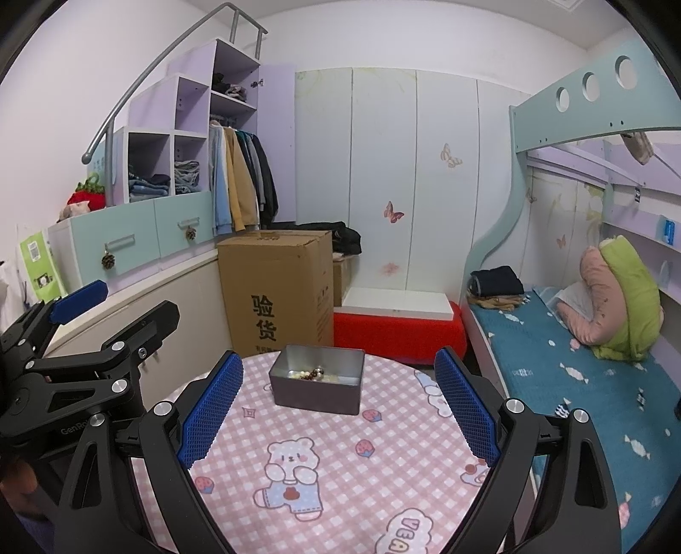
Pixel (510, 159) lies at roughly 1.250 m from the camera.
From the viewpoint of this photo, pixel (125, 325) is 0.644 m away.
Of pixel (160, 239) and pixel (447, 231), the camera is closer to pixel (160, 239).
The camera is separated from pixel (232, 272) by 1.102 m.
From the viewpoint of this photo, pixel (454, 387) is 0.090 m away.
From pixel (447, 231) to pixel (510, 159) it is 0.661 m.
